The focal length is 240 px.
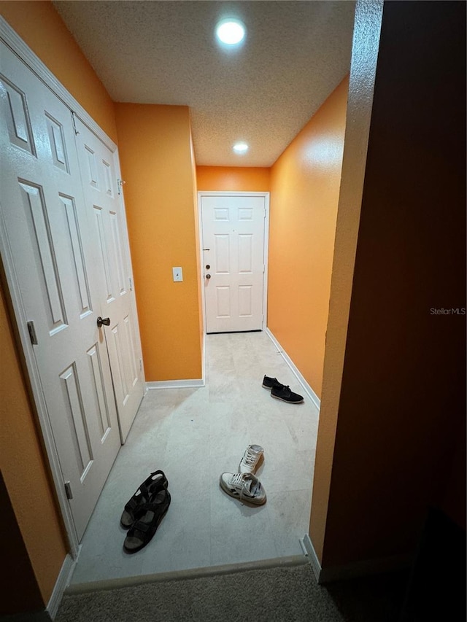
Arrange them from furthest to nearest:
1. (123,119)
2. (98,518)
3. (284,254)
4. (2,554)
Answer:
1. (284,254)
2. (123,119)
3. (98,518)
4. (2,554)

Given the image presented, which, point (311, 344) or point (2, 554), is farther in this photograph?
point (311, 344)

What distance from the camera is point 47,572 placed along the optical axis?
34.4 inches

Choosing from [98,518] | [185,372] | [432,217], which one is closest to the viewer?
[432,217]

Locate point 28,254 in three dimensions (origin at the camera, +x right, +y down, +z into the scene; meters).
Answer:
(-0.73, -0.20, 0.85)

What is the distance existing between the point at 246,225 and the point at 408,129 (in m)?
3.00

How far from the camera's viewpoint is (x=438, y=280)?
673 millimetres

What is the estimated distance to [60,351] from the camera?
3.27ft

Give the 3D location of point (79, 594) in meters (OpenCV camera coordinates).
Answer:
(-0.60, 1.11, 0.93)

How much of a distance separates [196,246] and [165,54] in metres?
1.14

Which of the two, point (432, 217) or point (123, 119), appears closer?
point (432, 217)

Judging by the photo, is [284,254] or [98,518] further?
[284,254]

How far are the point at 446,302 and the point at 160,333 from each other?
6.56ft

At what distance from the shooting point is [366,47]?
1.90 ft

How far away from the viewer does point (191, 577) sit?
98 cm

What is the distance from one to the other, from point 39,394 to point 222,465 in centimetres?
113

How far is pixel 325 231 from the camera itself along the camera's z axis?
1842mm

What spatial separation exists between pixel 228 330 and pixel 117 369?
90.9 inches

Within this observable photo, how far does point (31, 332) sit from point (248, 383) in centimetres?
192

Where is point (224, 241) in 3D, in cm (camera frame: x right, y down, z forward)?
(-13, -101, 347)

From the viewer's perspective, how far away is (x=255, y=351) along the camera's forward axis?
3.17m

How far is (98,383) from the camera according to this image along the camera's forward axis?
135 cm

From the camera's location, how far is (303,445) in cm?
167
